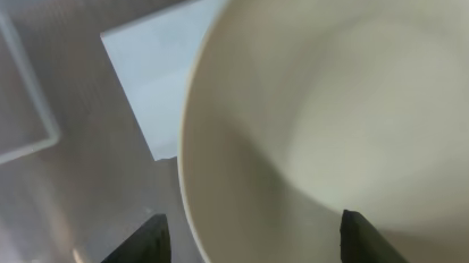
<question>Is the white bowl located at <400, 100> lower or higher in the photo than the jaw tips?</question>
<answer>higher</answer>
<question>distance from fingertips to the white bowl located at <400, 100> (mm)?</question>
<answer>139</answer>
